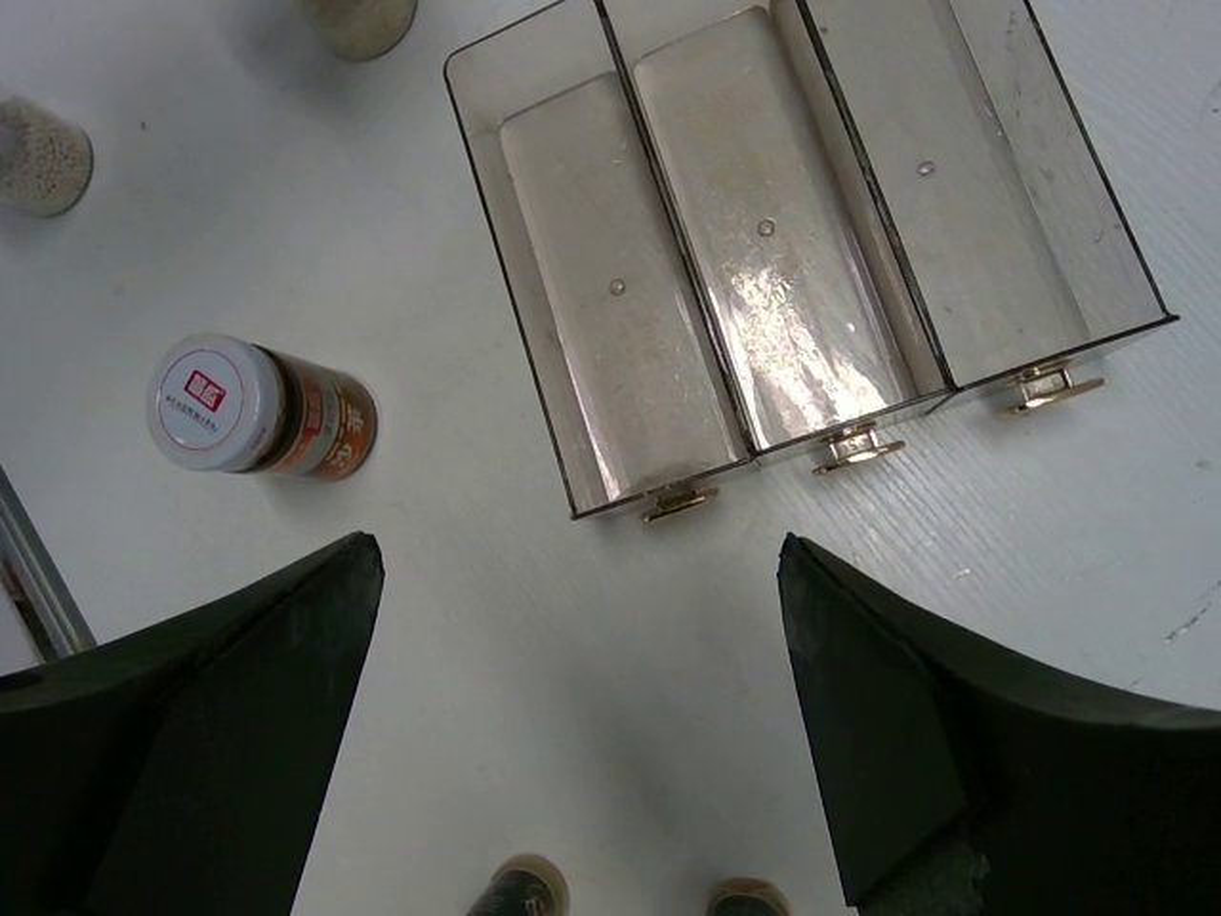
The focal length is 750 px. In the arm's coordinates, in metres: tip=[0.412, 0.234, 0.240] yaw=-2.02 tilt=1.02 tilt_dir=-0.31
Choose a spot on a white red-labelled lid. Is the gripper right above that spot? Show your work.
White red-labelled lid: pixel (214, 401)
Going straight down, the gripper lands at: (699, 555)
Error right in the picture ≈ -0.199 m
Error up in the picture ≈ 0.064 m
Picture right, in the arm's axes = (cos(yaw), sin(yaw)) = (cos(-2.02), sin(-2.02)) = (-0.434, -0.901)
Picture up, in the arm's axes = (-sin(yaw), cos(yaw)) = (0.901, -0.434)
Move = error right · picture right + error up · picture up = -0.199 · (-0.434, -0.901) + 0.064 · (0.901, -0.434) = (0.144, 0.152) m
Target = tip + move = (0.412, 0.234) + (0.144, 0.152) = (0.556, 0.386) m
Length of the move = √(0.144² + 0.152²) = 0.209 m
Lined up (within 0.02 m)? 0.209 ≥ 0.02, so no
